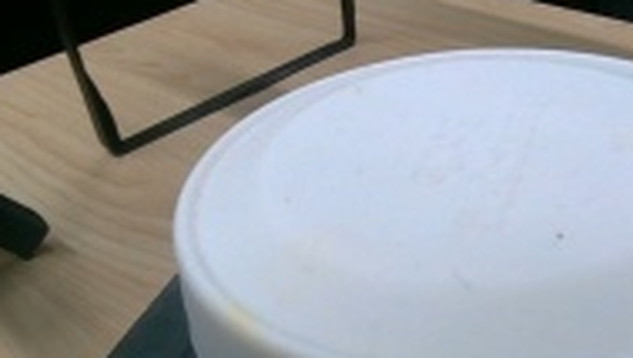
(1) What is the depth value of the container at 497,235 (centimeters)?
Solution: 6.1 cm
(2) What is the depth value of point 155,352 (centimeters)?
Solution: 7.6 cm
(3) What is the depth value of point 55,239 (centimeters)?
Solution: 38.1 cm
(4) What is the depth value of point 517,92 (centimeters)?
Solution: 8.0 cm
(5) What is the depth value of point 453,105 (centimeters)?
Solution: 7.9 cm
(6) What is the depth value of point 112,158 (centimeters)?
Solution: 44.1 cm
